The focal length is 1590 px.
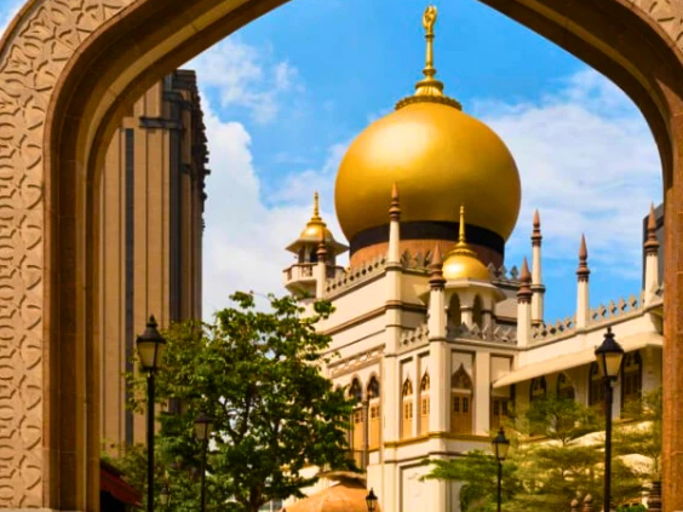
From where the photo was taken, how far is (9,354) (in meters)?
13.0

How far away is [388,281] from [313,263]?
12.0 meters

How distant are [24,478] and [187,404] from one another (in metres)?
25.3

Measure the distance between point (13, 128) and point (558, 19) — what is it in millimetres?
4831

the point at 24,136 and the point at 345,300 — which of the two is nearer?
the point at 24,136

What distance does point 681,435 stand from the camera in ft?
42.8

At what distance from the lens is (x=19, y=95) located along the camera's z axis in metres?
13.3

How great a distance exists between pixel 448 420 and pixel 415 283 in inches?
265

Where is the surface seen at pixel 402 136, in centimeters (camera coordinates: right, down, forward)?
(262, -513, 6800)

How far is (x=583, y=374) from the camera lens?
193 feet

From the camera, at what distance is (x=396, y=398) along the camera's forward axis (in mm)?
64886

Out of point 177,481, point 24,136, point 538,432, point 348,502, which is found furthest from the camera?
point 348,502

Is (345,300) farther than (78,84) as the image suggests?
Yes

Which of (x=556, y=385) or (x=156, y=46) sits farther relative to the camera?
(x=556, y=385)

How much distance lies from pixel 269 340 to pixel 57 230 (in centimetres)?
2328

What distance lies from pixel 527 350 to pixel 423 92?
47.8 feet

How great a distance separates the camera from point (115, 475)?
70.1 feet

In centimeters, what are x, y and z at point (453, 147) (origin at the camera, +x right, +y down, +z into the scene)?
(477, -464, 6749)

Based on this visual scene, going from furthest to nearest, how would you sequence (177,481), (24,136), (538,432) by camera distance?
(538,432), (177,481), (24,136)

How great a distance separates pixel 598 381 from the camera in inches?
2272

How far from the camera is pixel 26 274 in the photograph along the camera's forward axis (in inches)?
516

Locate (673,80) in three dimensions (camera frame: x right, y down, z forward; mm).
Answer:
(2822, -1489, 13377)

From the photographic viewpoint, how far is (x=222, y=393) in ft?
118
